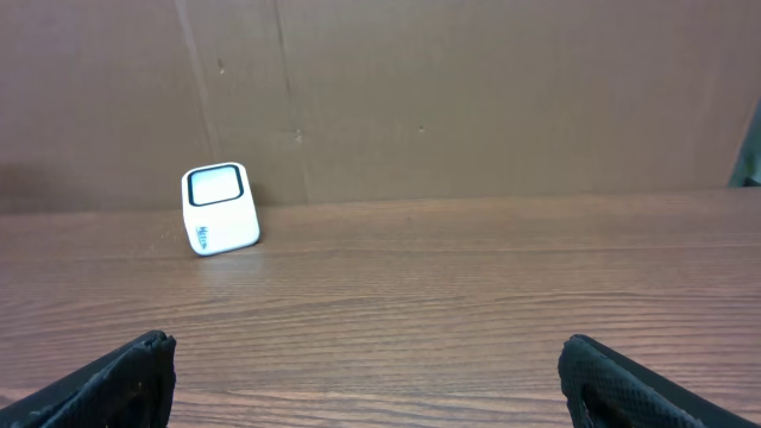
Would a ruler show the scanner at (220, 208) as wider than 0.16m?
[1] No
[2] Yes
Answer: [1]
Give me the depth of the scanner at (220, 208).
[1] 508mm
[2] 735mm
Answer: [1]
